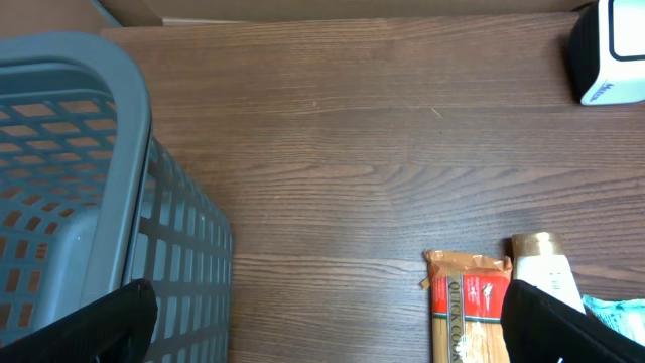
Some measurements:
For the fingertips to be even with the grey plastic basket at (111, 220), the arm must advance 0.055 m.
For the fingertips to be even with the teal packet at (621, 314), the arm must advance 0.169 m.
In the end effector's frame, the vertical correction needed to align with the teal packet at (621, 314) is 0.195 m down.
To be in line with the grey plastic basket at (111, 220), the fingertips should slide 0.096 m left.
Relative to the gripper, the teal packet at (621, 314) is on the right.
